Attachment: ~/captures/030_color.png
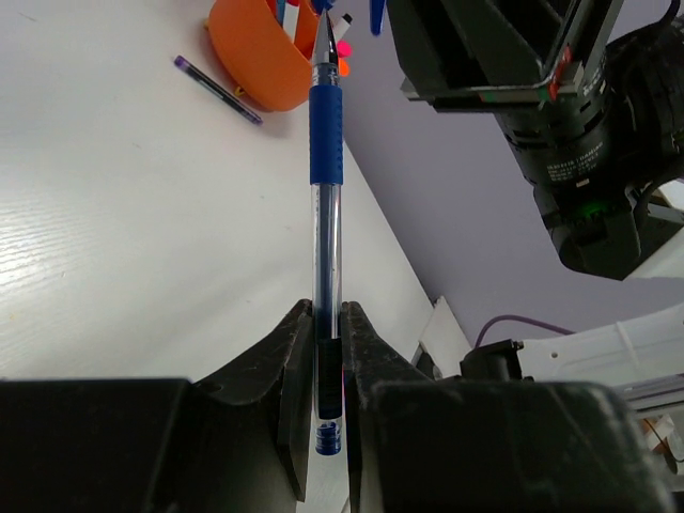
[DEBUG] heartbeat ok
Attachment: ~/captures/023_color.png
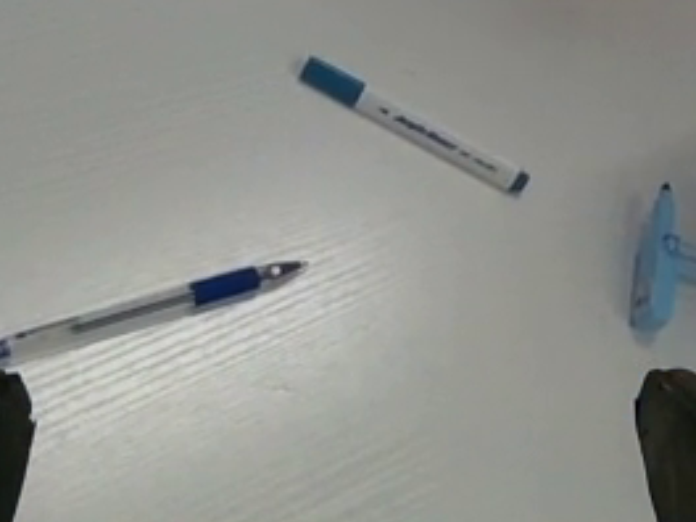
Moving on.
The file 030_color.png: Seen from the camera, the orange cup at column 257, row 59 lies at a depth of 44.0 centimetres.
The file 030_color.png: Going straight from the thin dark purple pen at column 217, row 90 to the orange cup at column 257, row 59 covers 5.3 centimetres.
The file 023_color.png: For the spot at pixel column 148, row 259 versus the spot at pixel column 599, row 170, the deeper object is the spot at pixel column 599, row 170.
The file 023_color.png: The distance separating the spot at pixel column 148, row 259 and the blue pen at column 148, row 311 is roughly 2.5 centimetres.
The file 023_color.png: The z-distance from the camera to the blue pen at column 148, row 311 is 41.8 centimetres.
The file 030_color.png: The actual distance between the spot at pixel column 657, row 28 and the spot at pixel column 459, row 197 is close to 52.5 centimetres.
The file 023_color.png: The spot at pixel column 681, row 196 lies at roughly 54.5 centimetres from the camera.
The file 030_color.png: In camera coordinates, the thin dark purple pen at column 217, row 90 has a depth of 44.3 centimetres.
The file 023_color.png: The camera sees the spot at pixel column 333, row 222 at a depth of 46.7 centimetres.
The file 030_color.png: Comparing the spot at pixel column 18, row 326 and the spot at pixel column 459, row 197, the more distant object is the spot at pixel column 459, row 197.
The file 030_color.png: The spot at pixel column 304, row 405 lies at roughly 10.7 centimetres from the camera.
